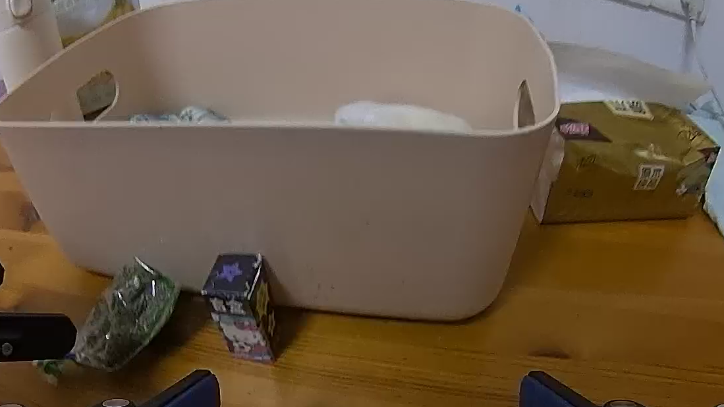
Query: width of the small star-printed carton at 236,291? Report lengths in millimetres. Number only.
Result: 27
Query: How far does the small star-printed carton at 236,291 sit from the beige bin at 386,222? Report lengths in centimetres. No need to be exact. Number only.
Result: 7
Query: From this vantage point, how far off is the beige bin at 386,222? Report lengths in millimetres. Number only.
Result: 194
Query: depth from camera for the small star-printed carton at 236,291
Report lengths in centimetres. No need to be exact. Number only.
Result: 20
